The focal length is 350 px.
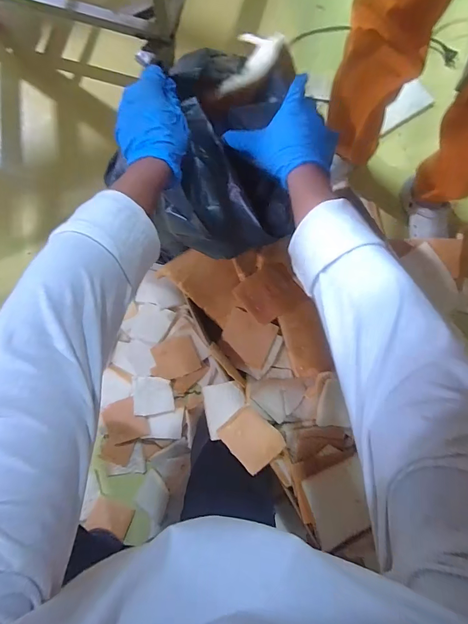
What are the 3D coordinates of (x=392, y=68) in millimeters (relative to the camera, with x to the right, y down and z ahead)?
(303, -464, 664)

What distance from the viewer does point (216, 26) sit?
1.256 metres

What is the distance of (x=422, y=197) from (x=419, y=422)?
2.707 feet

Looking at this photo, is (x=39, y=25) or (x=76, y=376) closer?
(x=76, y=376)

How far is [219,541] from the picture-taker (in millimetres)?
267

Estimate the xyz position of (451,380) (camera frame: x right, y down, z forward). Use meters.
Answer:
(0.161, 0.051, 0.258)

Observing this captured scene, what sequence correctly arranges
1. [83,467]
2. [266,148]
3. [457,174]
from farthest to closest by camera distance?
[457,174] → [266,148] → [83,467]

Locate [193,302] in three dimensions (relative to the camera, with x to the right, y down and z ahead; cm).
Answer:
(-8.0, -2.0, 69.1)

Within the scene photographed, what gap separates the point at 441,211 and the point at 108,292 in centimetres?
95.0

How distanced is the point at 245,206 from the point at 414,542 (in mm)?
363

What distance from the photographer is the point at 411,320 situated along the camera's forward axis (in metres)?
0.280

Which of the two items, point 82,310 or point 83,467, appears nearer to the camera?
point 83,467

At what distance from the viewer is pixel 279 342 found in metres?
0.695

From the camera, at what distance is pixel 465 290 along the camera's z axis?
3.218 ft

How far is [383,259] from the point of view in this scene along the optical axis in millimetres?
308

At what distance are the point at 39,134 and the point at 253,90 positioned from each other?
0.790m

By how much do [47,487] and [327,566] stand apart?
0.186 m

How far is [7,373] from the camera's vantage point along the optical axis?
0.217 m

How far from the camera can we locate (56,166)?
1076 millimetres

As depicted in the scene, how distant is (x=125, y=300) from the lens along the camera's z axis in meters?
0.313

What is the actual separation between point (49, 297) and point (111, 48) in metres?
1.184

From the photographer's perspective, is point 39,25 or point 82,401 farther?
point 39,25

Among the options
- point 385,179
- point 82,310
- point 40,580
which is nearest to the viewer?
point 40,580
